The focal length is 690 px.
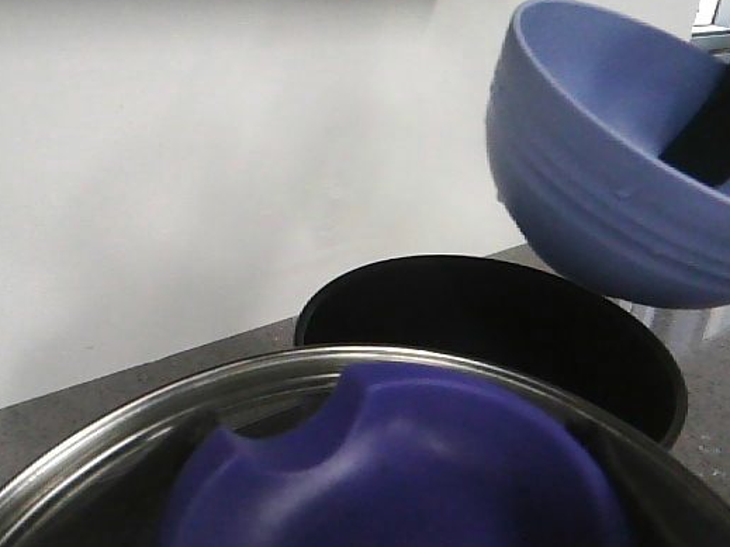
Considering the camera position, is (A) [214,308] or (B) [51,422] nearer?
(B) [51,422]

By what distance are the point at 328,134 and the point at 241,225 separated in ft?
0.307

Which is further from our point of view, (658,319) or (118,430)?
(658,319)

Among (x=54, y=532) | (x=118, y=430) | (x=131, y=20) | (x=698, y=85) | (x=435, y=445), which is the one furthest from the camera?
(x=131, y=20)

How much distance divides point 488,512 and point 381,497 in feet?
0.047

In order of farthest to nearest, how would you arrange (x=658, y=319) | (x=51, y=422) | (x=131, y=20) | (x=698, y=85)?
1. (x=658, y=319)
2. (x=51, y=422)
3. (x=131, y=20)
4. (x=698, y=85)

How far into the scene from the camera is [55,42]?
381 mm

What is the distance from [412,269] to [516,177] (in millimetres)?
146

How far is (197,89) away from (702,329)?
0.466 meters

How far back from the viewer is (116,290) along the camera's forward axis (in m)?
0.467

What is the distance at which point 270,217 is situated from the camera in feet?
1.699

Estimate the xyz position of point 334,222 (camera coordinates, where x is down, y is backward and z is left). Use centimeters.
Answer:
(-4.1, -55.8, 2.5)

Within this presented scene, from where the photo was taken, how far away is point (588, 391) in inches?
14.08

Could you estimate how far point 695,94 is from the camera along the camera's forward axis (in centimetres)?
30.6

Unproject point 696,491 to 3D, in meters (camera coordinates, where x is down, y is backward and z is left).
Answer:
(0.033, -0.105, -0.051)

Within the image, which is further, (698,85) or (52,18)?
(52,18)

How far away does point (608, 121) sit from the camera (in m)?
0.308

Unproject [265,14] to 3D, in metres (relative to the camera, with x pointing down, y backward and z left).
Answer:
(-0.165, -0.447, 0.064)

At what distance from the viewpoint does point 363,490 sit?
9.4cm

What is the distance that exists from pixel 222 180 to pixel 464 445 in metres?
0.408

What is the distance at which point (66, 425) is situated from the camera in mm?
446

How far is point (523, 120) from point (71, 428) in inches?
13.87

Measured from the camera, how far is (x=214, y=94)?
0.449 metres
